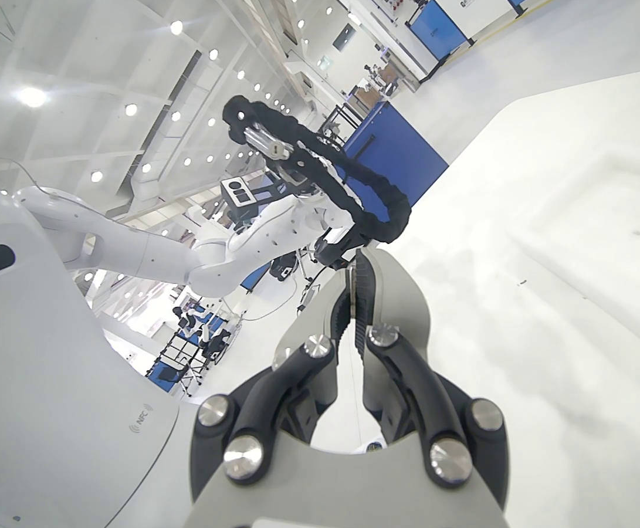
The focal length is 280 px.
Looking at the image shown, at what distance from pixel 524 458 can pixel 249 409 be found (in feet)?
0.881

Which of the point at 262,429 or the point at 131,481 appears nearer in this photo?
the point at 262,429

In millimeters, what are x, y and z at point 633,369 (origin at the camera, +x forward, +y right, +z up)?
(190, 249, -84)

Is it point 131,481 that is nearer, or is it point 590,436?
point 590,436

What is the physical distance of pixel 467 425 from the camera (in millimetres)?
65

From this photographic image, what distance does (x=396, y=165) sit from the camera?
4.091ft

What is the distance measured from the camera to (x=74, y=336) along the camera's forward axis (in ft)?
1.068

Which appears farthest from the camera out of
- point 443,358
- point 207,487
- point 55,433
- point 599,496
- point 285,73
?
point 285,73

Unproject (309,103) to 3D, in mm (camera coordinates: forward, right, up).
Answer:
(6292, -187, 3550)

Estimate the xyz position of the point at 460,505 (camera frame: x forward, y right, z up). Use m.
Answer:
(0.051, 0.028, -0.048)

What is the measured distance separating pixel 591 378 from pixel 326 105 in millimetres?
7076

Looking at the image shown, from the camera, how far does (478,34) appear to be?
13.185 ft

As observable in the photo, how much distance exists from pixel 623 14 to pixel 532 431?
272.2cm

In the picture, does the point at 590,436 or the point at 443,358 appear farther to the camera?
the point at 443,358

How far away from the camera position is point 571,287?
27.5 centimetres

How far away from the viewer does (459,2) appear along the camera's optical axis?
3.685 m

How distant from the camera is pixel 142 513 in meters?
0.274

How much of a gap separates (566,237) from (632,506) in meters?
0.264

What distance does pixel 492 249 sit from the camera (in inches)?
16.08

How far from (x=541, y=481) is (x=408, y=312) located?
229 mm

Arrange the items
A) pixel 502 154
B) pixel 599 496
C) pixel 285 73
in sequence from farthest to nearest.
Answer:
pixel 285 73 > pixel 502 154 > pixel 599 496

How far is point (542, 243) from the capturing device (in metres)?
0.296

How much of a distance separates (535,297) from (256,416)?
13.86 inches
